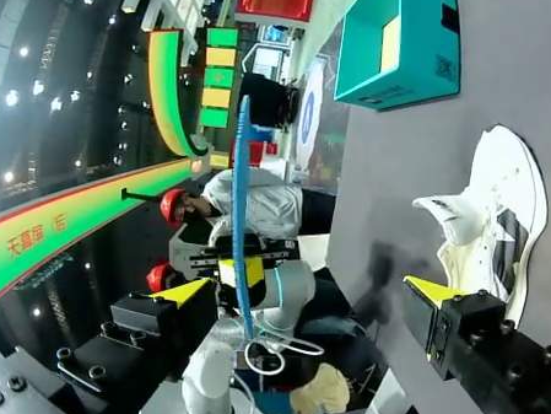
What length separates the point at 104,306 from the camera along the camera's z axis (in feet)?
17.72

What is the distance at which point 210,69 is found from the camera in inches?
262.50

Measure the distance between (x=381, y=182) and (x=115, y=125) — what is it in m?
6.89

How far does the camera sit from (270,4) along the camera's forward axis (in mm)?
5640

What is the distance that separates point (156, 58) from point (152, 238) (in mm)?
5149

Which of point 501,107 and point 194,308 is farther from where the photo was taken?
point 501,107

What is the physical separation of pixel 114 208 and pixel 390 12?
7.53 metres

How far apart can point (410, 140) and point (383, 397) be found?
98.7 centimetres

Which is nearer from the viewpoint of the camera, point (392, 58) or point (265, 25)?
point (392, 58)

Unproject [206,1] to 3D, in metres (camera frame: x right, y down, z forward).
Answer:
(-2.480, -6.454, 6.252)

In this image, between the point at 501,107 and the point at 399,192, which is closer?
the point at 501,107

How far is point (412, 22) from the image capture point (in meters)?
0.31

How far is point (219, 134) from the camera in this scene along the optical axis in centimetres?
761.8

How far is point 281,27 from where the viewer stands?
629.2 centimetres

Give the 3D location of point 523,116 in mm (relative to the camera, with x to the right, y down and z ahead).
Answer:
(330, -118, 213)

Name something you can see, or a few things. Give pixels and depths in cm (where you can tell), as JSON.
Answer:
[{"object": "insole", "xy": [242, 202]}, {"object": "teal box", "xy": [401, 37], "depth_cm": 31.5}, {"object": "shoe", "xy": [500, 214], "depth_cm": 20.9}]

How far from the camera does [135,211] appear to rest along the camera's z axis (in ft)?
21.90

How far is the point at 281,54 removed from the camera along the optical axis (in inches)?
261.38
